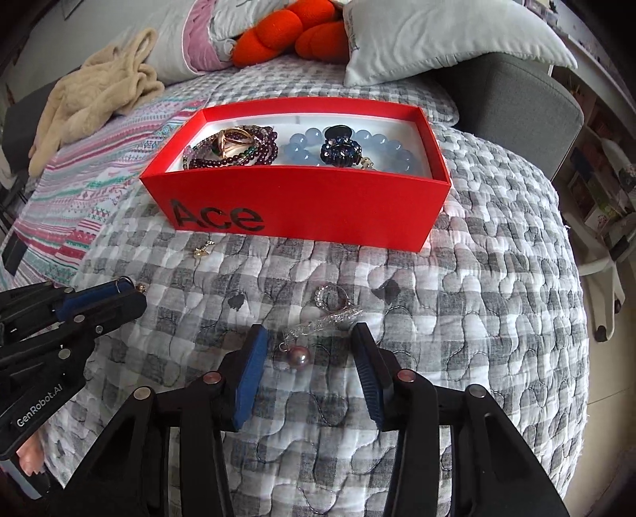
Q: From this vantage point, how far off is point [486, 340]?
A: ~11.0 centimetres.
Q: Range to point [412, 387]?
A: ~7.0 centimetres.
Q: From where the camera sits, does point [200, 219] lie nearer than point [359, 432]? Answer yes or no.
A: No.
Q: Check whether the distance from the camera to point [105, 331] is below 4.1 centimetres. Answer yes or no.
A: No.
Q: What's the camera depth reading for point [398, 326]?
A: ~12.2 centimetres.
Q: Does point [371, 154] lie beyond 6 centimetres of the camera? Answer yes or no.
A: Yes.
